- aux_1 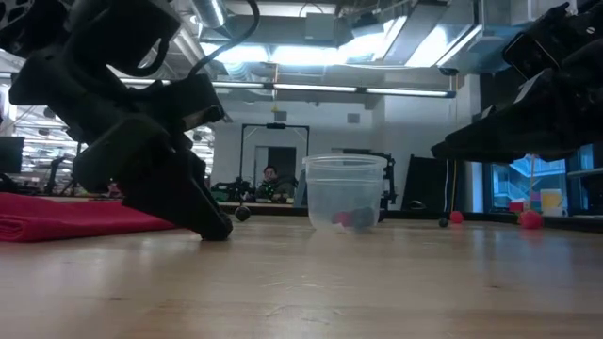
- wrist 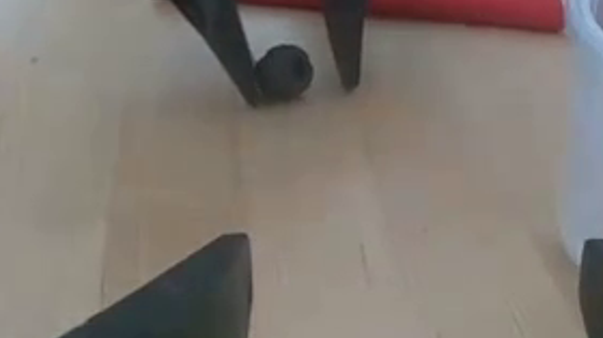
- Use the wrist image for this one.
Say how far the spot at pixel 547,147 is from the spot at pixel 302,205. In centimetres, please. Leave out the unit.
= 10.7
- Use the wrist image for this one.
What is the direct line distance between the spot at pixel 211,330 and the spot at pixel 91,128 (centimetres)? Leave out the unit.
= 22.7
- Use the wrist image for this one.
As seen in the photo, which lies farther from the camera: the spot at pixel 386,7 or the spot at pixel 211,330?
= spot at pixel 386,7
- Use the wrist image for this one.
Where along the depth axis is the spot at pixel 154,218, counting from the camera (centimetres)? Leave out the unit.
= 25.2
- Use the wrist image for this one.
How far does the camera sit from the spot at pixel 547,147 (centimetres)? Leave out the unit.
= 28.2
